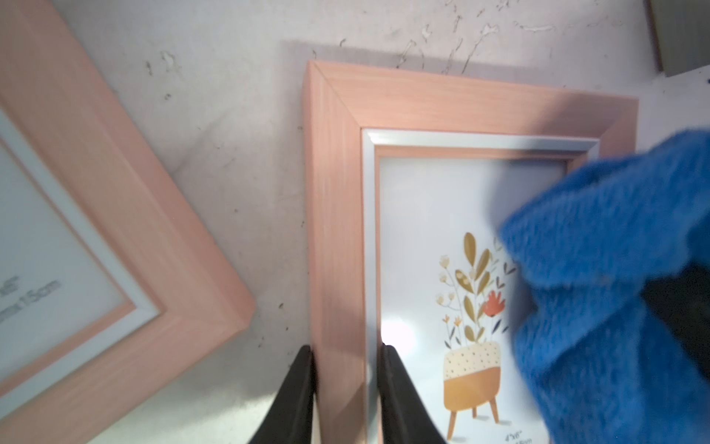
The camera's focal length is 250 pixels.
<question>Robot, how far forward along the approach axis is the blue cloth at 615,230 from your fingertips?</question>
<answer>10 mm</answer>
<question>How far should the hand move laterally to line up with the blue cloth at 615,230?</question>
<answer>right by 88 mm</answer>
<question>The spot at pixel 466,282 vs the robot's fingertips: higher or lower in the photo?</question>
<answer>higher</answer>
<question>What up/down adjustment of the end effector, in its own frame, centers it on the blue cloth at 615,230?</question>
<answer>up by 47 mm</answer>
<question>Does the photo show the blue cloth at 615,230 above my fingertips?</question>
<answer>yes</answer>
